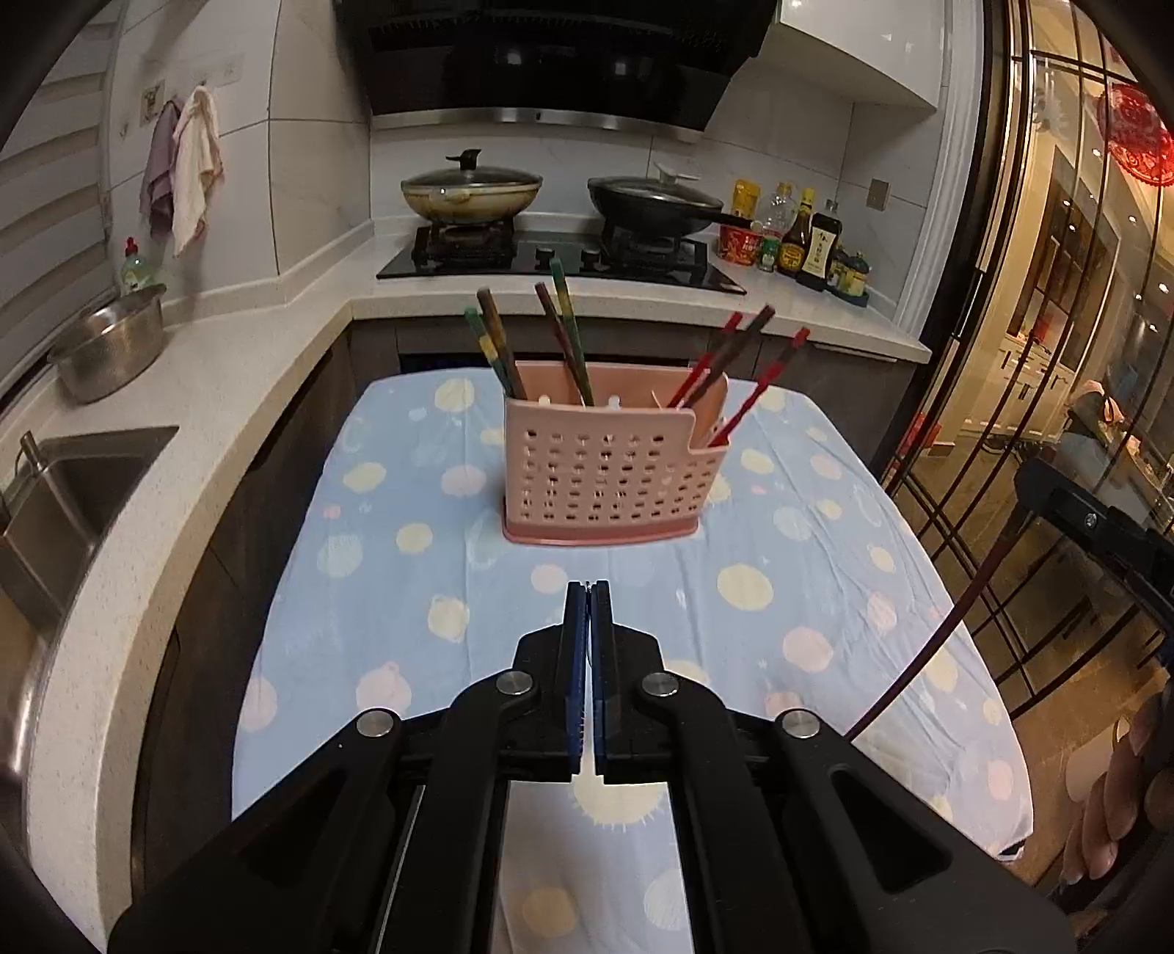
<question>teleop here, will the pink perforated utensil holder fit between the pads at 20 inches open? Yes or no?</question>
<answer>Yes</answer>
<question>Length of the straight line joining the light blue planet-print cloth at column 805, row 594 and the stove at column 442, row 249?</question>
<answer>Around 36.3 inches</answer>
<question>how far away is the light blue planet-print cloth from the camera in this shot</question>
<answer>Around 14.9 inches</answer>
